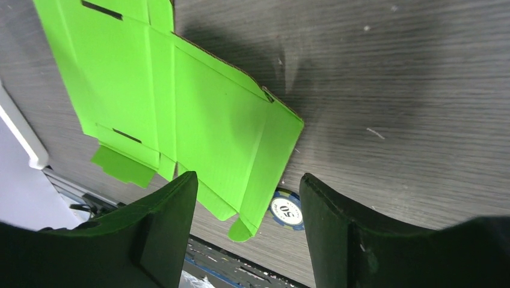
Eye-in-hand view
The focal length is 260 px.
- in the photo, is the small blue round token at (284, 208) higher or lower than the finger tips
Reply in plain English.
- The small blue round token at (284, 208) is lower in the photo.
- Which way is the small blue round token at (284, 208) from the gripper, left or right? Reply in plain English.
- From the hand's current position, the small blue round token at (284, 208) is to the right.
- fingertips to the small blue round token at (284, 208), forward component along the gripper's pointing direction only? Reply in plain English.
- For the fingertips to be even with the small blue round token at (284, 208), the arm must advance 10mm.
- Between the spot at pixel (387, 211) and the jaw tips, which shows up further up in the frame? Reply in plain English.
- In the frame, the jaw tips appear further up.
